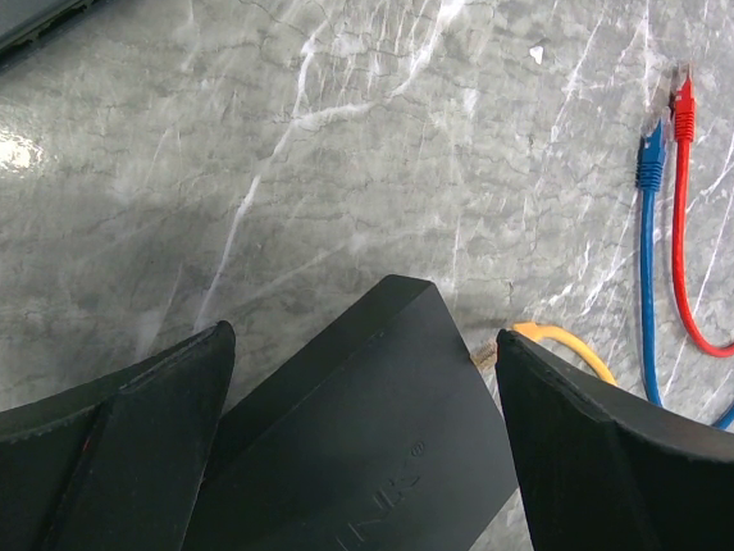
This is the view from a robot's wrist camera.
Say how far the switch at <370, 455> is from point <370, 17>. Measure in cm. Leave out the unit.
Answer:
14.4
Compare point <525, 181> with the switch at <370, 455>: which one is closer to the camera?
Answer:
switch at <370, 455>
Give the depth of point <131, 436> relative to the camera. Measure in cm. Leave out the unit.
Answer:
9.3
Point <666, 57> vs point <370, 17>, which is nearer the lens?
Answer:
point <370, 17>
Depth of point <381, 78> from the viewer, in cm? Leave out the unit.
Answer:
17.4
